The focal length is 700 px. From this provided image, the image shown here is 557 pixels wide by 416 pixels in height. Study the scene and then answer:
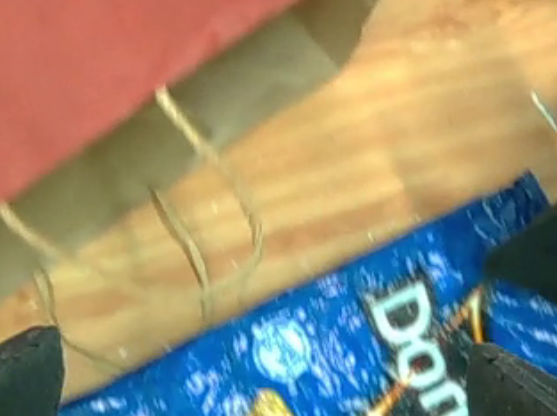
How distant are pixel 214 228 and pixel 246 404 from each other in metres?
0.094

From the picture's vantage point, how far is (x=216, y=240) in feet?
1.205

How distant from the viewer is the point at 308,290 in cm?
35.3

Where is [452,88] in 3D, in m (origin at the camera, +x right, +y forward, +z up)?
(0.101, 0.412, 0.069)

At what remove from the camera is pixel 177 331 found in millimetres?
350

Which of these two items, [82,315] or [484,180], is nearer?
[82,315]

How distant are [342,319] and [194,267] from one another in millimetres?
81

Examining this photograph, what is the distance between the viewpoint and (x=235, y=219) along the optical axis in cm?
37.2

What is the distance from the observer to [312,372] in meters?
0.342

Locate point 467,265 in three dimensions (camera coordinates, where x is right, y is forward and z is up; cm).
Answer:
(10.1, 37.2, -3.1)

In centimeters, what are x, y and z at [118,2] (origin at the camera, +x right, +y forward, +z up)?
(-6.0, 26.3, 7.6)

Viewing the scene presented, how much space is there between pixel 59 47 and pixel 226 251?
14.7 cm

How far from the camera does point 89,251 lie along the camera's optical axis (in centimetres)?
35.7

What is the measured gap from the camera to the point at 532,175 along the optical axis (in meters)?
0.391

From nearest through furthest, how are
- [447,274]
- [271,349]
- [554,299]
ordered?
[554,299] → [271,349] → [447,274]

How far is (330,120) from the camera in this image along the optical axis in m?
0.396

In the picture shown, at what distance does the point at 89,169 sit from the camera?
369 mm

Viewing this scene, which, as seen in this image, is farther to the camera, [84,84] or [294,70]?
[294,70]

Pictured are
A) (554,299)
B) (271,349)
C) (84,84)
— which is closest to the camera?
(84,84)

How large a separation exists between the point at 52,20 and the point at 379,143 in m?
0.199

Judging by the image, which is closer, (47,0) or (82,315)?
(47,0)

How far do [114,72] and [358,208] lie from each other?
6.72 inches

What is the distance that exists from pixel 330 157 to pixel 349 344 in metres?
0.105
